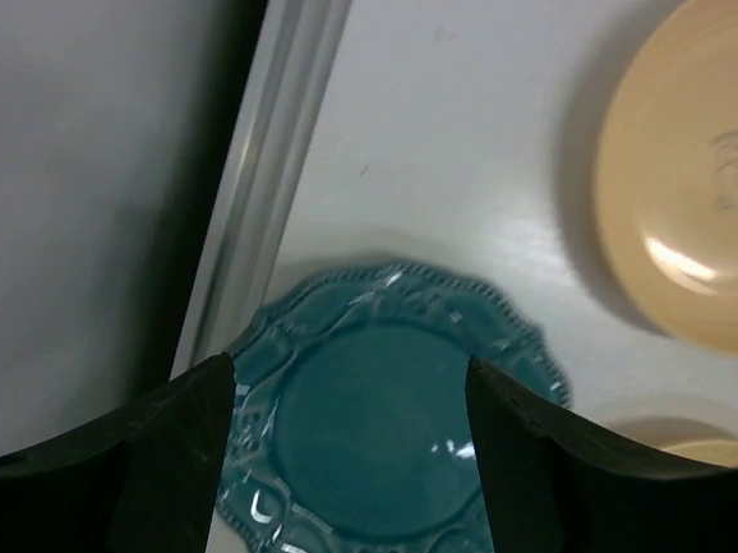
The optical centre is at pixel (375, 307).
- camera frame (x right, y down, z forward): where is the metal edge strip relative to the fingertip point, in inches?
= [-1.4, -6.1, 4.7]
